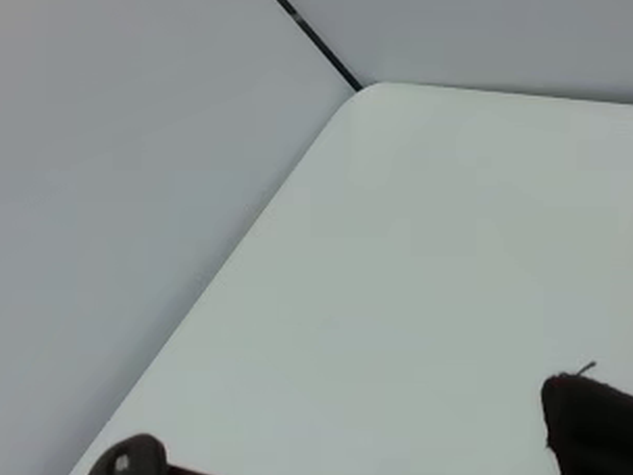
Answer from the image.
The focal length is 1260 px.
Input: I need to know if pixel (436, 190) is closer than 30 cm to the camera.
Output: Nope
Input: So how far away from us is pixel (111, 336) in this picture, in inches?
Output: 27.9 in
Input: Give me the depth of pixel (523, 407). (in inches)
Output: 19.6 in
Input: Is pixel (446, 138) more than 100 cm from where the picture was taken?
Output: Nope
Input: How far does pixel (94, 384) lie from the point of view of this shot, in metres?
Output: 0.706 m
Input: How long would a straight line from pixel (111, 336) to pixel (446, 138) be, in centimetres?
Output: 21.8 cm
